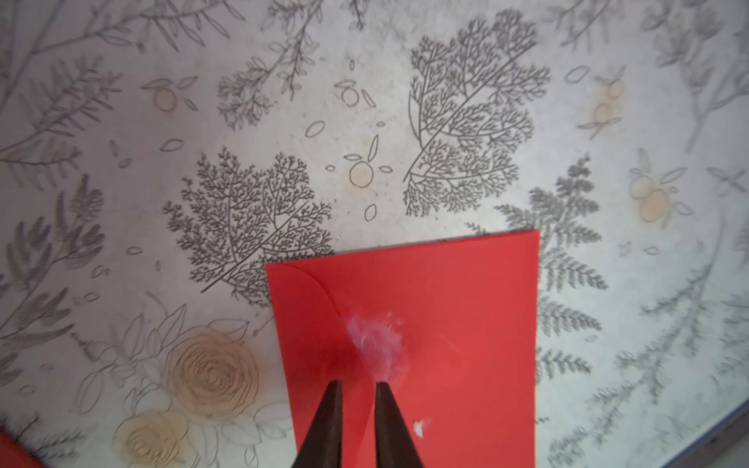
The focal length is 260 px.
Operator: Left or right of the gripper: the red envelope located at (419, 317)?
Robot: right
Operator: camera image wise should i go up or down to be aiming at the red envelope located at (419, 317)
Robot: up
